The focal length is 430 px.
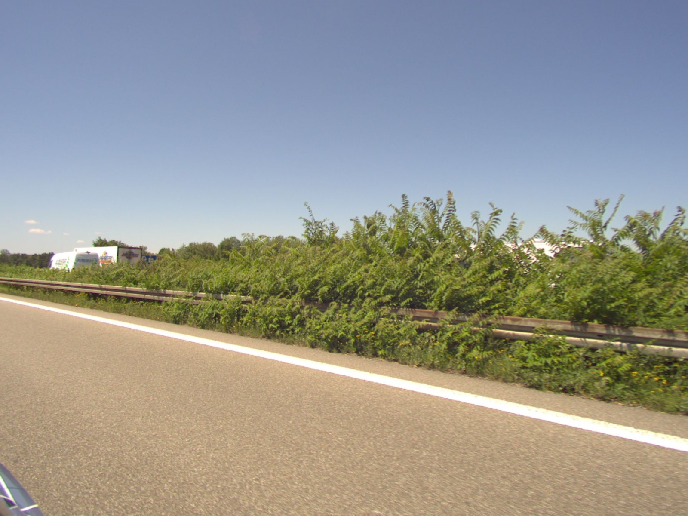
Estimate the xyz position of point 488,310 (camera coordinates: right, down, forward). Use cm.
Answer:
(197, 70, 591)

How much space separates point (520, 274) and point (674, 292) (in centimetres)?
175

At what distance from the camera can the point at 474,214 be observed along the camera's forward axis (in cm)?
709

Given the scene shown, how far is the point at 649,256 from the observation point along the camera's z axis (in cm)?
630

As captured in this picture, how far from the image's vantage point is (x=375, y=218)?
9084 mm

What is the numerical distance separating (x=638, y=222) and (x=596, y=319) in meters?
2.03

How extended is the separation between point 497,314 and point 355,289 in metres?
2.48

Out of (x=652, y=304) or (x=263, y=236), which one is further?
(x=263, y=236)

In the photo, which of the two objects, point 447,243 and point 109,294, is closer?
point 447,243

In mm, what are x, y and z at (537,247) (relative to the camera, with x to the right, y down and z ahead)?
(3350, -172, 7513)

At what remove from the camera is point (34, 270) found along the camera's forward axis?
25398mm

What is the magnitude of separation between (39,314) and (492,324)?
1308 centimetres

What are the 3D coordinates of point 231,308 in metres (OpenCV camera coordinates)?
(-2.40, 1.05, 9.15)

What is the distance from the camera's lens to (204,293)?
34.5 feet

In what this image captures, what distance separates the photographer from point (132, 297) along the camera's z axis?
12.9 meters

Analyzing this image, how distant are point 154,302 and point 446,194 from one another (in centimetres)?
903

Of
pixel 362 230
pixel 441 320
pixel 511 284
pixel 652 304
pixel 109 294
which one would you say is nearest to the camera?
pixel 652 304

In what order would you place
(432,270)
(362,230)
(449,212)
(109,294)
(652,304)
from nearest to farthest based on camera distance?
(652,304), (432,270), (449,212), (362,230), (109,294)

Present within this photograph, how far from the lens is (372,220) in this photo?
8940 millimetres

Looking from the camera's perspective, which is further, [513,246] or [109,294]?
[109,294]

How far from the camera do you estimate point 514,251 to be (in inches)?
291

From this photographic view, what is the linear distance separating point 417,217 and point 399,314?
2052 millimetres

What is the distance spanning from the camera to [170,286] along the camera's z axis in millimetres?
12204
